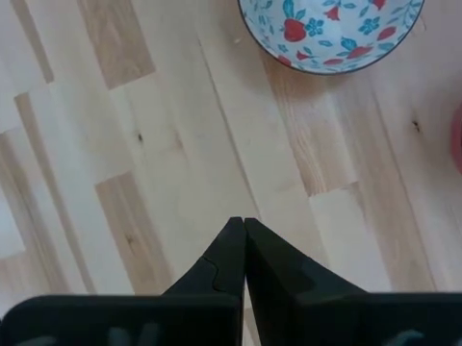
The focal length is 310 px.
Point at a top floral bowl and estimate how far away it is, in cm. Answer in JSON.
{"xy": [325, 37], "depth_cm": 24.9}
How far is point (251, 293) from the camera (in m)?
0.093
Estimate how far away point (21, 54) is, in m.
0.280
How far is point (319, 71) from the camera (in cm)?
22.0
